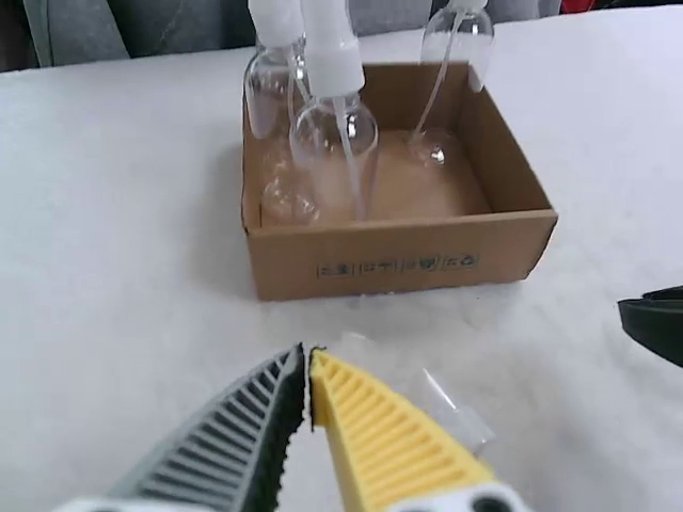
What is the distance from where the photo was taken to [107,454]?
21.8 centimetres

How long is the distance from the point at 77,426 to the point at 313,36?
203 millimetres

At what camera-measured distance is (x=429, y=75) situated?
337 mm

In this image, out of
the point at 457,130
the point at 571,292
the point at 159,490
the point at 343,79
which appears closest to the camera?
the point at 159,490

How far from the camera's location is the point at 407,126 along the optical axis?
0.37 metres

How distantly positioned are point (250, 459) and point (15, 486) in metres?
0.19

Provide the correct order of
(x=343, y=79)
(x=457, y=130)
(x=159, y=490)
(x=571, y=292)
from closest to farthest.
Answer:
(x=159, y=490) < (x=343, y=79) < (x=571, y=292) < (x=457, y=130)

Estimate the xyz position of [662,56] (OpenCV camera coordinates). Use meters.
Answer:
(0.291, -0.184, 0.437)

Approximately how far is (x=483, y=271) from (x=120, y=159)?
0.882 feet

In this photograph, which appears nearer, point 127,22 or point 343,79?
point 343,79

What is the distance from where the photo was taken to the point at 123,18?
457mm

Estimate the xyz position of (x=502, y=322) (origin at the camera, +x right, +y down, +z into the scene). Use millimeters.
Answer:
(83, 34, 252)

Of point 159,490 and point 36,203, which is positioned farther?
point 36,203

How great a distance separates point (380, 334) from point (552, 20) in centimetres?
41.0

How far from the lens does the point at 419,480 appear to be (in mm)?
84

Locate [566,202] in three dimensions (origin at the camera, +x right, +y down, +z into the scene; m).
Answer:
(0.145, -0.036, 0.313)

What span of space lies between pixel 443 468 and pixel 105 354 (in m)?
0.22

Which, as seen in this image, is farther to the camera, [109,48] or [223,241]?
[109,48]

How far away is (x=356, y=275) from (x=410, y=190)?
0.10 m

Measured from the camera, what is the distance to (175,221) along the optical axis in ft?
1.02

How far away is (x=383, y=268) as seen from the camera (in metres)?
0.25

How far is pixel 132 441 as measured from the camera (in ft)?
0.73

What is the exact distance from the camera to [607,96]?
1.288 ft
